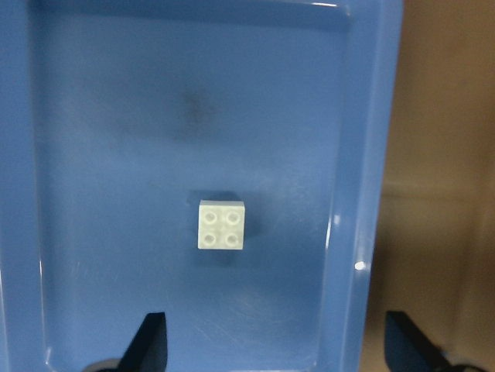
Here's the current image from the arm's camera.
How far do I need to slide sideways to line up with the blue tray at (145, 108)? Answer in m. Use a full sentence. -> Taken left-right from the claw, the blue tray is located 0.087 metres to the left.
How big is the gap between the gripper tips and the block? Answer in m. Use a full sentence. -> The straight-line distance between the gripper tips and the block is 0.103 metres.
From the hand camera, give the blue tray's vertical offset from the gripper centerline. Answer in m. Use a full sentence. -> In the gripper's frame, the blue tray sits relative to its pointing line, up or down, at 0.102 metres up.
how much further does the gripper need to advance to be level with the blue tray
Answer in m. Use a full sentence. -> The approach-axis offset between the TCP and the blue tray is 0.105 metres.
